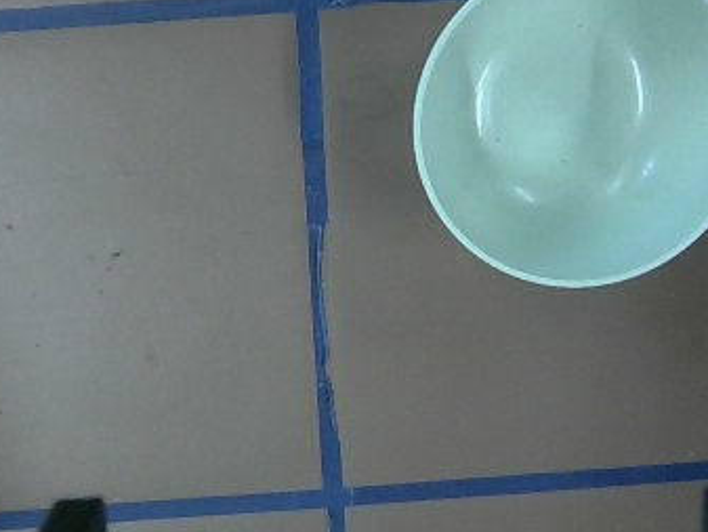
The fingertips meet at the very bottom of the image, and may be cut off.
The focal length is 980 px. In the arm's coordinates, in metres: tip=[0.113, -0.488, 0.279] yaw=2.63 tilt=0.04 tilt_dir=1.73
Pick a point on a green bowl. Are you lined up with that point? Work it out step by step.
Green bowl: pixel (585, 99)
Where the gripper would land: (338, 199)
Error right in the picture ≈ 0.112 m
Error up in the picture ≈ 0.043 m
Picture right, in the arm's axes = (cos(yaw), sin(yaw)) = (cos(2.63), sin(2.63)) = (-0.872, 0.490)
Picture up, in the arm's axes = (-sin(yaw), cos(yaw)) = (-0.490, -0.872)
Move = error right * picture right + error up * picture up = 0.112 * (-0.872, 0.490) + 0.043 * (-0.490, -0.872) = (-0.119, 0.017) m
Goal = tip + move = (0.113, -0.488) + (-0.119, 0.017) = (-0.006, -0.471) m
Distance to move = sqrt((-0.119)^2 + 0.017^2) = 0.120 m
Lined up (within 0.02 m)? 0.120 >= 0.02, so no
